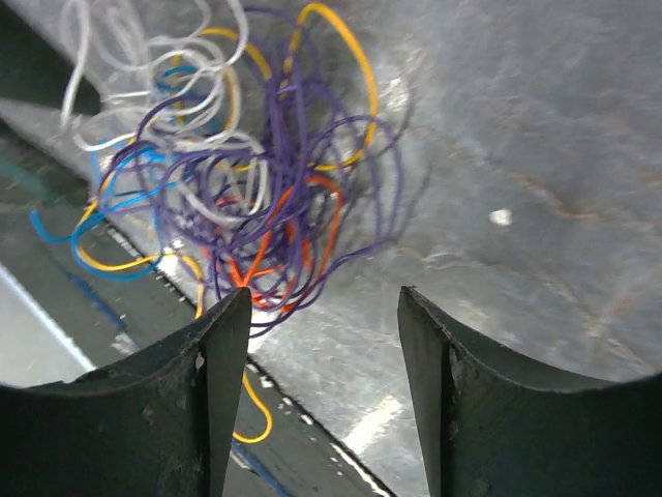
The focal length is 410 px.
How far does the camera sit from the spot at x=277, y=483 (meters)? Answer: The depth is 0.252 meters.
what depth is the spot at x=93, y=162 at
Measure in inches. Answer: That's 10.2 inches.
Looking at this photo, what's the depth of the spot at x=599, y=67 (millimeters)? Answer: 135 millimeters, roughly.
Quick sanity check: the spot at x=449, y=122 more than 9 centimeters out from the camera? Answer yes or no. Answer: Yes.
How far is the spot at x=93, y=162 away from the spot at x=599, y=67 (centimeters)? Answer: Roughly 27.3 centimeters.
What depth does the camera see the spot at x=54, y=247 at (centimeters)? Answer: It's about 29.6 centimeters away.
